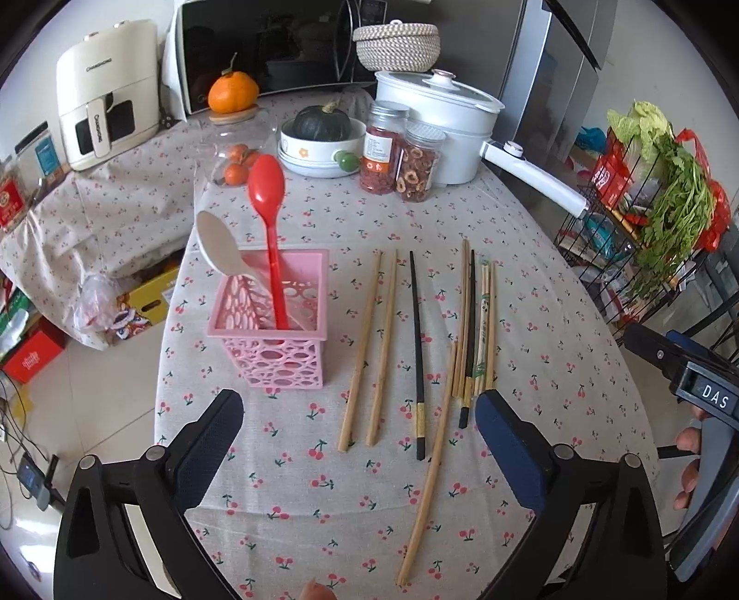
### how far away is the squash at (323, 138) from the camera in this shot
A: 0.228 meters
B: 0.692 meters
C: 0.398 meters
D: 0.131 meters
C: 0.398 meters

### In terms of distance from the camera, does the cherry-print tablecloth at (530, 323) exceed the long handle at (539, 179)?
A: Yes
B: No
B: No

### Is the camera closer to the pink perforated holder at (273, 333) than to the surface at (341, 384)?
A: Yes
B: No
A: Yes

